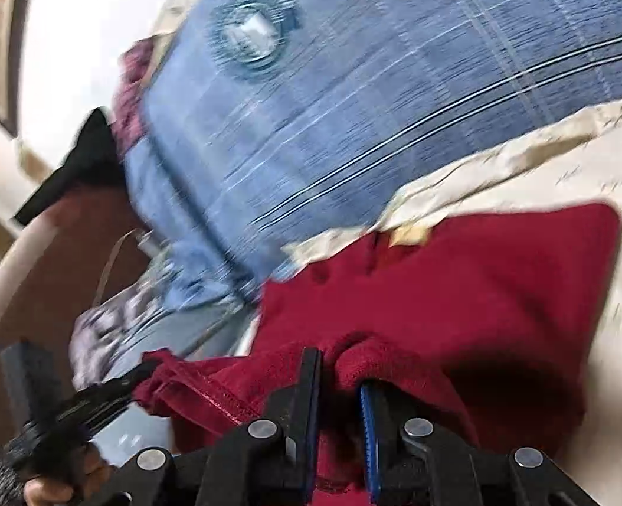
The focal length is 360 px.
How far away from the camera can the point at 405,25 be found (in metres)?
0.30

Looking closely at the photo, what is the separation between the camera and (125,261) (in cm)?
77.2

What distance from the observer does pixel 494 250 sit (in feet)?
0.70

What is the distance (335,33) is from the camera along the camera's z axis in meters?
0.34

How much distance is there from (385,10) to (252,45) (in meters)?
0.18

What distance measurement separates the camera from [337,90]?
380 millimetres

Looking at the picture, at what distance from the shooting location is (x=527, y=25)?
0.23 meters

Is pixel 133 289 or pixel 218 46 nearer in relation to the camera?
pixel 218 46

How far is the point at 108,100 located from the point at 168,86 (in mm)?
516

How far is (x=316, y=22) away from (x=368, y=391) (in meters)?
0.39

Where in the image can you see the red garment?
(474,283)

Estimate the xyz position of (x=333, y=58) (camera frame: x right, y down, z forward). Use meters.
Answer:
(0.023, -0.216, 0.361)

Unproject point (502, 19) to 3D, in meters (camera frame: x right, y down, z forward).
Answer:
(0.167, -0.211, 0.241)

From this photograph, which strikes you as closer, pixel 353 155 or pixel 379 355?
pixel 379 355

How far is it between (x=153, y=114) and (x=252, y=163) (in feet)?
0.82

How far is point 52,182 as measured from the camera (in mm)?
724

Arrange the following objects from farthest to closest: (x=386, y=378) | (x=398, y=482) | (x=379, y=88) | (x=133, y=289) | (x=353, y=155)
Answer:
1. (x=133, y=289)
2. (x=353, y=155)
3. (x=379, y=88)
4. (x=386, y=378)
5. (x=398, y=482)

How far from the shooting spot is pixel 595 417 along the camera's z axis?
12.1cm
